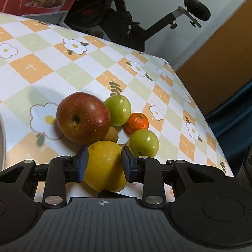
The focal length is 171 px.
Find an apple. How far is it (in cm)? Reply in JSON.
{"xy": [83, 118], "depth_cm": 17.9}
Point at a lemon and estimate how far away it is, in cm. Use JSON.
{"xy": [105, 165], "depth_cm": 15.3}
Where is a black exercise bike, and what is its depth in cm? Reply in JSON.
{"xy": [118, 26], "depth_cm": 115.1}
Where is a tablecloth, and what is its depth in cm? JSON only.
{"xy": [34, 65], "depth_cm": 25.4}
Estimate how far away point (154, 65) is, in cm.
52.0
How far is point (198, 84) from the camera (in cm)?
82.1
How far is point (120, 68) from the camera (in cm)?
38.9
